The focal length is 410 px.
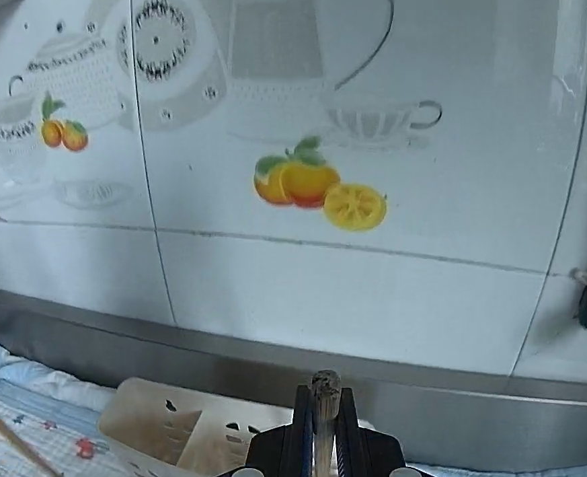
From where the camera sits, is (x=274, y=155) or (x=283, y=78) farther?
(x=274, y=155)

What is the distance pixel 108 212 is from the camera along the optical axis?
1.197 ft

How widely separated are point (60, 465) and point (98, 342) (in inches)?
5.95

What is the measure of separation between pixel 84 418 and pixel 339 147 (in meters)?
0.41

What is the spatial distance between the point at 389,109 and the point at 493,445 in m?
0.32

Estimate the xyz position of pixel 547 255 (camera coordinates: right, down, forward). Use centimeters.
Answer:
(19.0, 0.7, 26.9)

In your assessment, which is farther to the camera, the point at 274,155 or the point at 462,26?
the point at 274,155

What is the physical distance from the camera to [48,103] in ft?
1.08

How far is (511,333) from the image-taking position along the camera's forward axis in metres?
0.31

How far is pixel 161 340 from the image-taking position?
388 mm

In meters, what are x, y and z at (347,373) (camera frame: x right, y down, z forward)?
(0.047, 0.117, 0.344)

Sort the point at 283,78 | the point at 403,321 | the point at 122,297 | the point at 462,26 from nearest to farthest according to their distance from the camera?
the point at 462,26 < the point at 283,78 < the point at 403,321 < the point at 122,297

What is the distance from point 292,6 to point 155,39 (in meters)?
0.11

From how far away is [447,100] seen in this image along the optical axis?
248 mm

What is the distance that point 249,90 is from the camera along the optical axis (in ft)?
0.93

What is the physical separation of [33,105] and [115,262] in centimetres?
18.5

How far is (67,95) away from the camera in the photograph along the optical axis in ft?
1.05

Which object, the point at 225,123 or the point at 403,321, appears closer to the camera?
the point at 225,123

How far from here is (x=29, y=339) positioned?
18.45 inches

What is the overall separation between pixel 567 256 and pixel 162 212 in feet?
1.09

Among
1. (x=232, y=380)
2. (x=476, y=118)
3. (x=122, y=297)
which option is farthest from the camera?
(x=122, y=297)

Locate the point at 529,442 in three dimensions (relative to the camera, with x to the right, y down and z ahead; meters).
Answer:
(0.227, 0.190, 0.315)

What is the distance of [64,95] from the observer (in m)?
0.32
